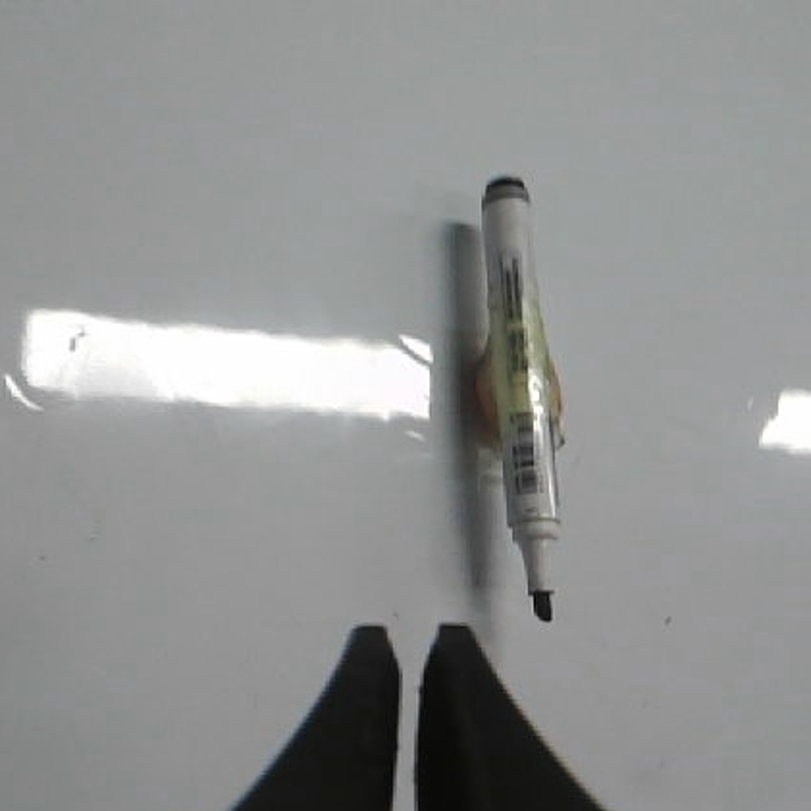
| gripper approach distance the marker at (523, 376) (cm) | 16.1 |
